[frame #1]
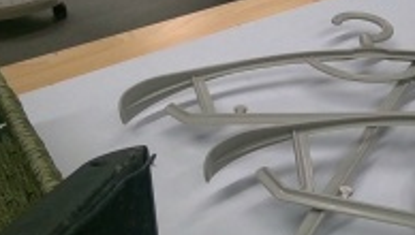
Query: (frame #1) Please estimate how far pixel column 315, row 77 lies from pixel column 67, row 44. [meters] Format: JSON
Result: {"estimate_m": 1.446}
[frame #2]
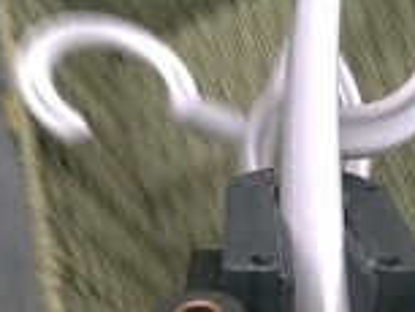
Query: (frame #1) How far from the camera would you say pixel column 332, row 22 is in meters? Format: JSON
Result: {"estimate_m": 0.500}
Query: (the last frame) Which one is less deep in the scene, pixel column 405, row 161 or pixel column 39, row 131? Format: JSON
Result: {"estimate": "pixel column 39, row 131"}
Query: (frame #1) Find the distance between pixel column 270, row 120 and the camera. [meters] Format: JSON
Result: {"estimate_m": 0.368}
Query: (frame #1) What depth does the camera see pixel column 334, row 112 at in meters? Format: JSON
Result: {"estimate_m": 0.387}
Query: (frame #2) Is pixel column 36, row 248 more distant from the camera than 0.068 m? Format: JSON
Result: {"estimate": true}
